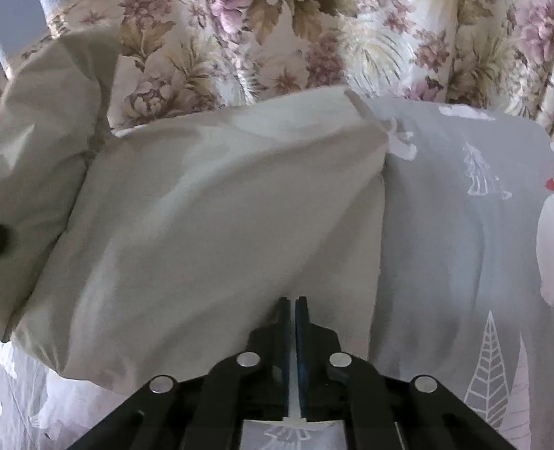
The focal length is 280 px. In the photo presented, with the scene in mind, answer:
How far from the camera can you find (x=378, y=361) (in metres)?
0.13

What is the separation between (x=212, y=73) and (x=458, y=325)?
48.8cm

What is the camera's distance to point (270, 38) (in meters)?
0.32

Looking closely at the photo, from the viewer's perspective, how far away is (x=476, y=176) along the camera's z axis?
197mm

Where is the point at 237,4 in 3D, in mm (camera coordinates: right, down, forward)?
(-53, -286, 270)

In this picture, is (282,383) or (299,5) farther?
(299,5)

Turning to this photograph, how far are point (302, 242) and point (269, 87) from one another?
1.053 feet

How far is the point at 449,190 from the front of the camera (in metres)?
0.19

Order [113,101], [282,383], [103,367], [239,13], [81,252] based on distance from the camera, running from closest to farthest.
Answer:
[282,383] → [103,367] → [81,252] → [239,13] → [113,101]

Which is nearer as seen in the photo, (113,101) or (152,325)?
(152,325)

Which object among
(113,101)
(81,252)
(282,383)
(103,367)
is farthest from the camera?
(113,101)

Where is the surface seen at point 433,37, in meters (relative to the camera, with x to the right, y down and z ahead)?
(0.194, -0.242, 0.249)

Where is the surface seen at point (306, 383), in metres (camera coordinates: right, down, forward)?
(0.008, 0.046, 0.071)

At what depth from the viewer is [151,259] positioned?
127 millimetres

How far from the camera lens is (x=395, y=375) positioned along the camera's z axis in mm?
124

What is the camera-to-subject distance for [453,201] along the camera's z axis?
0.19 m

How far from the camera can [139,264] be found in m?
0.12

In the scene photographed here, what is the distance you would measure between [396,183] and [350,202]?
0.242ft

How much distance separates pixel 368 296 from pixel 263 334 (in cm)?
7.1

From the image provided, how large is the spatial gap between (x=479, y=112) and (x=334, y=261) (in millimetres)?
299

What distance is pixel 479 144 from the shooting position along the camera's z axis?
0.22m

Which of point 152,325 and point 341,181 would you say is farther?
point 341,181

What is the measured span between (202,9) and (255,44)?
0.12 meters
